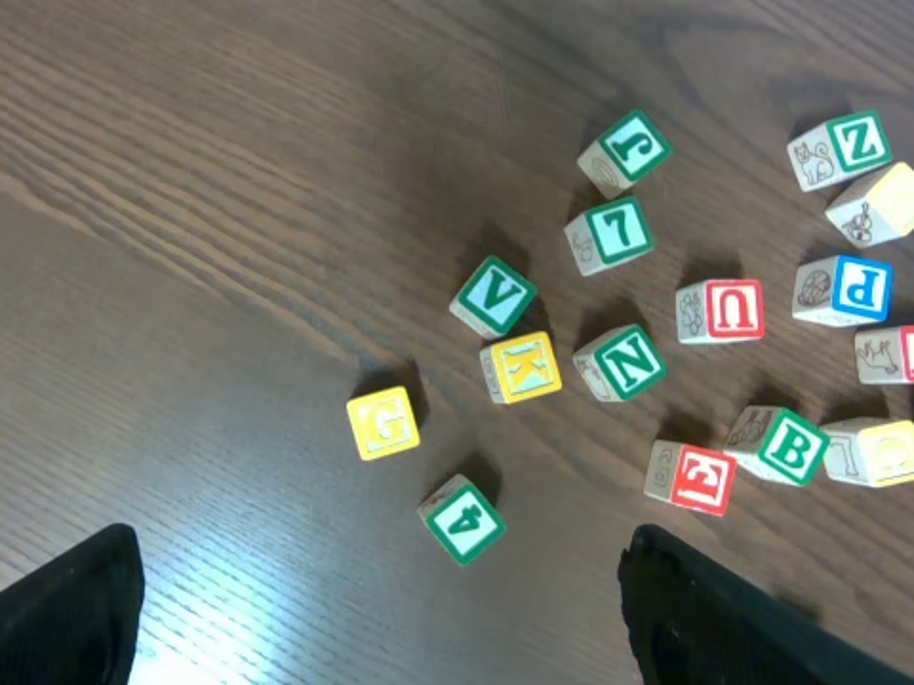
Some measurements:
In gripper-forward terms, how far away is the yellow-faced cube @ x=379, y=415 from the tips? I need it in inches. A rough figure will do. 7 in
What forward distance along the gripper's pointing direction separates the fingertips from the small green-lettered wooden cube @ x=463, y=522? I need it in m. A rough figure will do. 0.16 m
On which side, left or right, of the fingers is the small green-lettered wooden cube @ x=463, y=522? right
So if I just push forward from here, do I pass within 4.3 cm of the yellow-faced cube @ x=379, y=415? nope
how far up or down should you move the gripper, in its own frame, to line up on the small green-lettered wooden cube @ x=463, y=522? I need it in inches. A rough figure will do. down: 5 in
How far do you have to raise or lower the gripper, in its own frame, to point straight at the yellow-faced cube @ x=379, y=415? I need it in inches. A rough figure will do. down: 4 in
